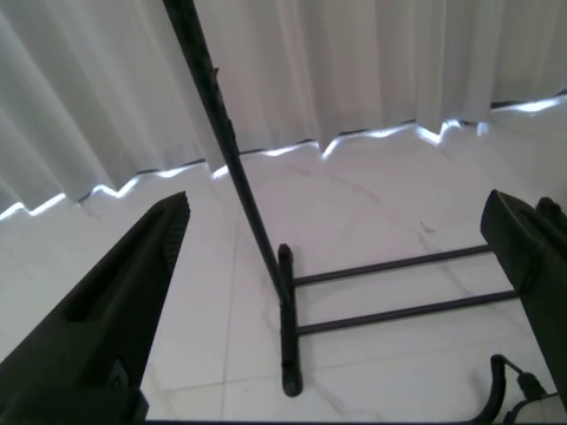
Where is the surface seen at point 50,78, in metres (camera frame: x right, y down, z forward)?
(-0.703, -0.406, 1.189)

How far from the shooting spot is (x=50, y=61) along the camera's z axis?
1.178m

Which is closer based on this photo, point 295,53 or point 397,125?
point 295,53

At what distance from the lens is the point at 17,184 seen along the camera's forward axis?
142.0 centimetres

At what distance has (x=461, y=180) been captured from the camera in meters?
1.160

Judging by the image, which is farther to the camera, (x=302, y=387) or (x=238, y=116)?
(x=238, y=116)

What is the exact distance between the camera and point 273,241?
1.127 meters

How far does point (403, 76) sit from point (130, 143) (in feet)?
3.307

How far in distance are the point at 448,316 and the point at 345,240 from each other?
0.344 m

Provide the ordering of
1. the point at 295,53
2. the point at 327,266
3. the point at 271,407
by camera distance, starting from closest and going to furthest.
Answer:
the point at 271,407
the point at 327,266
the point at 295,53

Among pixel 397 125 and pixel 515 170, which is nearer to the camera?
pixel 515 170

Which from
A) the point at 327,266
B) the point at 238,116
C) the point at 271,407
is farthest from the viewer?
the point at 238,116

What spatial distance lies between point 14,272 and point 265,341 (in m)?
0.907

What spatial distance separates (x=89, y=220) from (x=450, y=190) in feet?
4.033

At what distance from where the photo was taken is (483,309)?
82.7 cm

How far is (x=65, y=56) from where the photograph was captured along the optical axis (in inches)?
47.14

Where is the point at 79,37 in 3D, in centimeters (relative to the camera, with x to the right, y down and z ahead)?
(-60.8, -52.6, 117.4)

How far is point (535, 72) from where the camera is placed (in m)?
1.284

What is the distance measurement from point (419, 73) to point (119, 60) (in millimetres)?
972

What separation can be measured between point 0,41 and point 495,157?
60.30 inches

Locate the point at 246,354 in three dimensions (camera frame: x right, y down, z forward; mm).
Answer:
(-83, 325, 877)

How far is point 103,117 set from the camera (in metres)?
1.348

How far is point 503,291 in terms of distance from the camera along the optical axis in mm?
847
